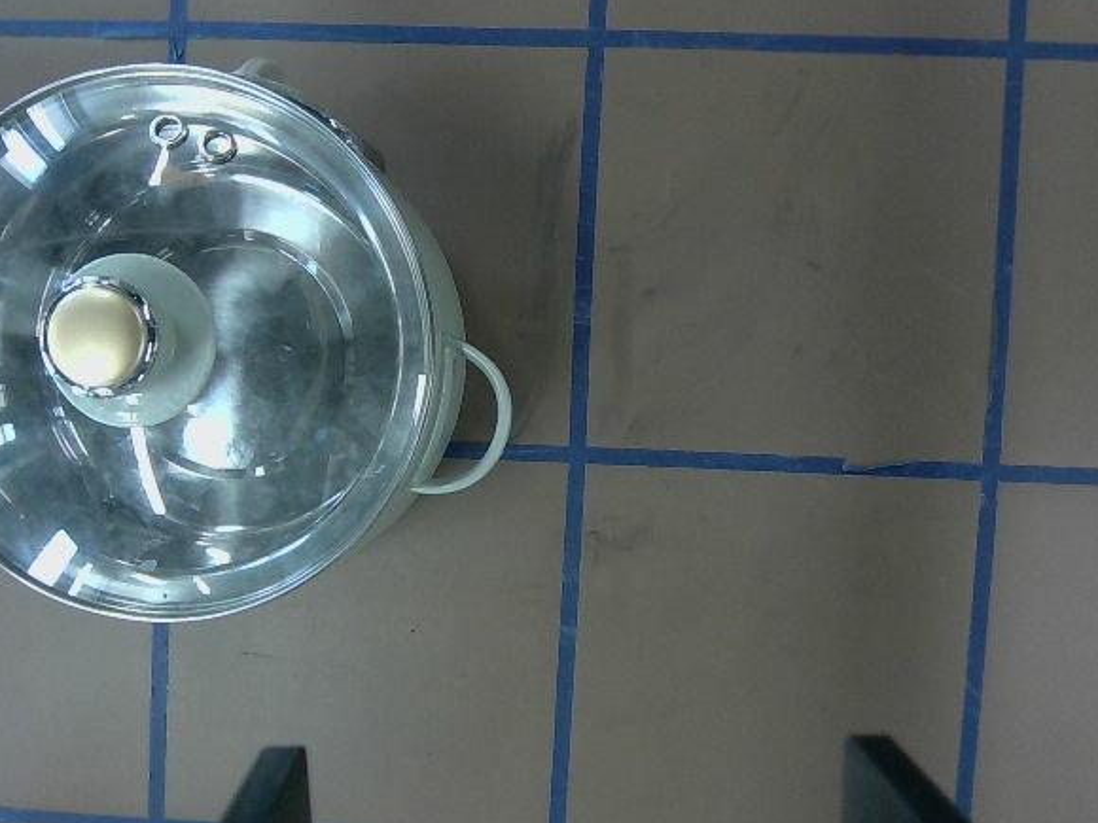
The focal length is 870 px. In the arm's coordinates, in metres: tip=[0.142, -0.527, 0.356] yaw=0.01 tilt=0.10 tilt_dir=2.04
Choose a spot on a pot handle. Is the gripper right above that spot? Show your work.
Pot handle: at (481, 360)
Going straight down, the gripper lands at: (555, 532)
Gap right in the image ≈ -0.032 m
Gap up in the image ≈ 0.092 m
Image right, in the arm's axes = (cos(yaw), sin(yaw)) = (cos(0.01), sin(0.01)) = (1.000, 0.010)
Image up, in the arm's axes = (-sin(yaw), cos(yaw)) = (-0.010, 1.000)
Move = gap right × image right + gap up × image up = -0.032 × (1.000, 0.010) + 0.092 × (-0.010, 1.000) = (-0.033, 0.092) m
New position = tip + move = (0.142, -0.527) + (-0.033, 0.092) = (0.109, -0.435) m
Distance to move = √((-0.033)² + 0.092²) = 0.098 m
Lined up (within 0.02 m)? 0.098 ≥ 0.02, so no
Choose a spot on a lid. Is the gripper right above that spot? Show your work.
Lid: at (165, 326)
Going straight down, the gripper lands at: (555, 532)
Gap right in the image ≈ -0.149 m
Gap up in the image ≈ 0.103 m
Image right, in the arm's axes = (cos(yaw), sin(yaw)) = (cos(0.01), sin(0.01)) = (1.000, 0.010)
Image up, in the arm's axes = (-sin(yaw), cos(yaw)) = (-0.010, 1.000)
Move = gap right × image right + gap up × image up = -0.149 × (1.000, 0.010) + 0.103 × (-0.010, 1.000) = (-0.150, 0.102) m
New position = tip + move = (0.142, -0.527) + (-0.150, 0.102) = (-0.008, -0.425) m
Distance to move = √((-0.150)² + 0.102²) = 0.181 m
Lined up (within 0.02 m)? 0.181 ≥ 0.02, so no
